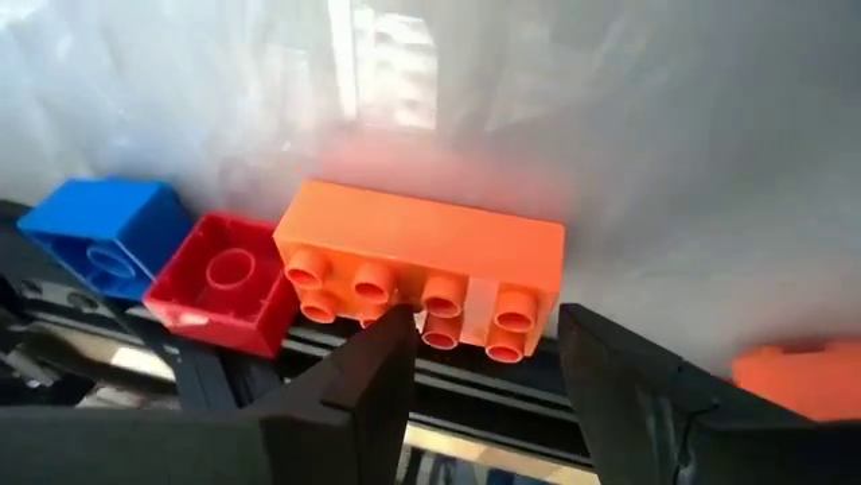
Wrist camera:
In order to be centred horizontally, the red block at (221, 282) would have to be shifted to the right.
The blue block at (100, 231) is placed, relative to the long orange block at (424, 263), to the left in this shot.
